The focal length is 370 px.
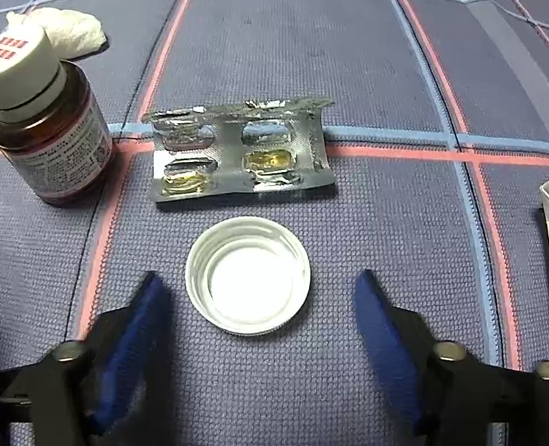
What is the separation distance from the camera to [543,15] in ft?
0.818

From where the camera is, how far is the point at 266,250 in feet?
0.416

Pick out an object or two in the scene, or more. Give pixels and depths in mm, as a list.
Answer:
- brown medicine bottle [52, 131]: 106 mm
- used blister pack [240, 152]: 150 mm
- round table [380, 18]: 211 mm
- white bottle cap [249, 280]: 123 mm

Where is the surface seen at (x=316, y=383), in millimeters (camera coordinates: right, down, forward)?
(14, 53, 112)

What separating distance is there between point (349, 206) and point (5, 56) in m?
0.137

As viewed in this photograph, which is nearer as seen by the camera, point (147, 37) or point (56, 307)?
point (56, 307)

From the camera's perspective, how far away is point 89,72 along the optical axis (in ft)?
0.586

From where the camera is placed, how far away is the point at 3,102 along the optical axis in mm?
91

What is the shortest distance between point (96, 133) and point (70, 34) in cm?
10.3

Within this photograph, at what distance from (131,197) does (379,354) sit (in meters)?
0.109

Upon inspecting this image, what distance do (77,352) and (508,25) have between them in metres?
0.345

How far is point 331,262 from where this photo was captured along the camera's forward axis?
5.21 inches

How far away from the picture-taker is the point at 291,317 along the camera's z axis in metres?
0.122

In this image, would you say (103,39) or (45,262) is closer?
(45,262)

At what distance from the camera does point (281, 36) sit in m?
0.195

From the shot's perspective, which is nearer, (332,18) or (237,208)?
(237,208)

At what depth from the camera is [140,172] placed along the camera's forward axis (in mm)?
148

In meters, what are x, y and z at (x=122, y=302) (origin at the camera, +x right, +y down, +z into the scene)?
(-0.054, 0.029, 0.122)
